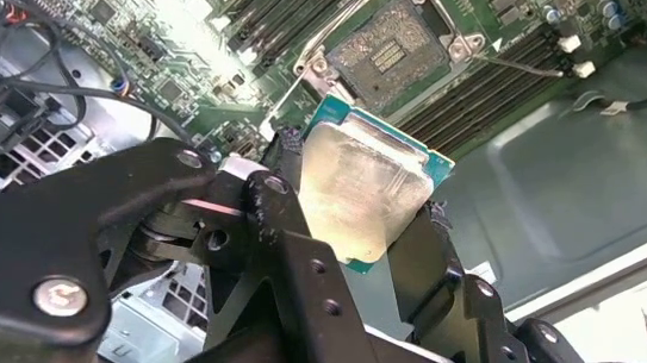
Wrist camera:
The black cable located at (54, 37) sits 29 cm from the camera.
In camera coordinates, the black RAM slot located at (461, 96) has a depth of 30 cm.
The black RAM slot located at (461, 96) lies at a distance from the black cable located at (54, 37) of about 26 cm.
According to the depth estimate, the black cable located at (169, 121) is 31 cm from the camera.
